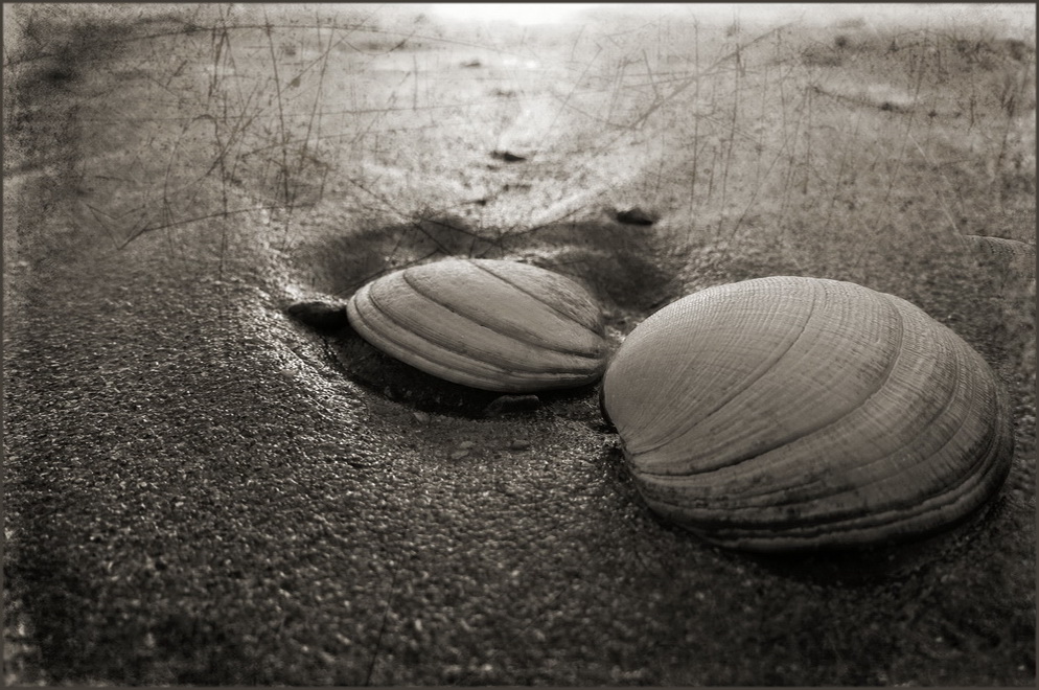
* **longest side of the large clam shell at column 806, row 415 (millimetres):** 50
